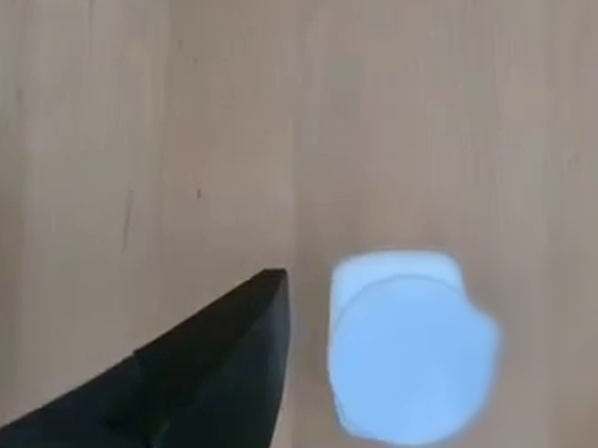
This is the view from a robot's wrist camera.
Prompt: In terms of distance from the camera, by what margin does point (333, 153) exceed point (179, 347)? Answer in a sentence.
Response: My estimate is 159 millimetres.

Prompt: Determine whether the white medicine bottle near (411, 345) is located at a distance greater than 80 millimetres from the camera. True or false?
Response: True

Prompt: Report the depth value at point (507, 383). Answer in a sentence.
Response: It's roughly 231 millimetres from the lens.

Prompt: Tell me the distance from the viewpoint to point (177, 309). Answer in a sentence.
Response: I'd say 239 millimetres.

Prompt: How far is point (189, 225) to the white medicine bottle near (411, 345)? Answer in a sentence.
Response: I get 113 millimetres.

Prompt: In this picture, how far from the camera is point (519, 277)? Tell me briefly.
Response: Roughly 232 millimetres from the viewpoint.

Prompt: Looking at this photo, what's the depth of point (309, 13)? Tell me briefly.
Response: Close to 240 millimetres.

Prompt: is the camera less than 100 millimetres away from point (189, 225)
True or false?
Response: False

